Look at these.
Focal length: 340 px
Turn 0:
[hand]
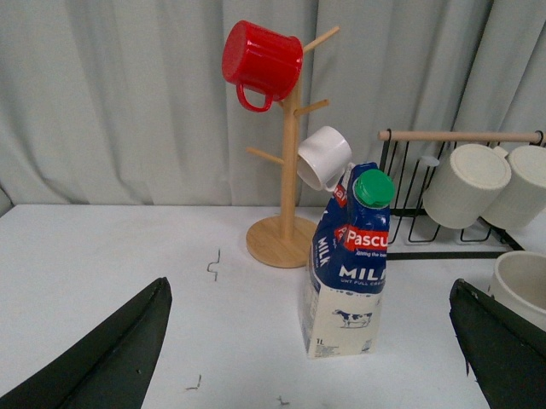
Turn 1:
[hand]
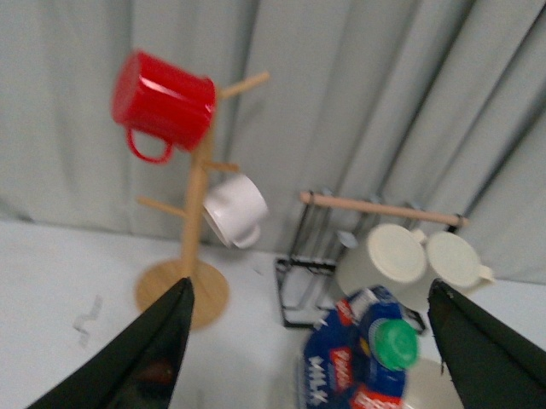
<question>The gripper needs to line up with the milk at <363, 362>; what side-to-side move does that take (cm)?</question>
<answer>right: 5.6 centimeters</answer>
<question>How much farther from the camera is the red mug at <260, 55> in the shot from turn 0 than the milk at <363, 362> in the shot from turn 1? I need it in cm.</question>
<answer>10.9 centimeters</answer>
